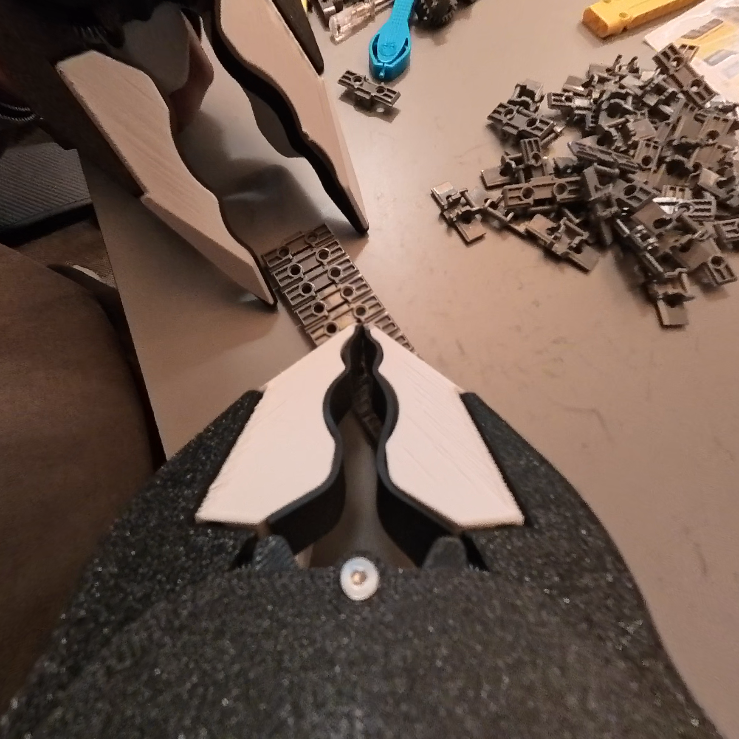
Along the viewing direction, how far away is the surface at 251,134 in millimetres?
200 mm
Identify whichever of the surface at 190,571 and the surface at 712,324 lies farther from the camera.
the surface at 712,324
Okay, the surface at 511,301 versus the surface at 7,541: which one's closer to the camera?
the surface at 7,541
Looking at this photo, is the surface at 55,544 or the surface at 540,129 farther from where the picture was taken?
the surface at 540,129
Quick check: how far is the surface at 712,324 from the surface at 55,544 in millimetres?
282 mm
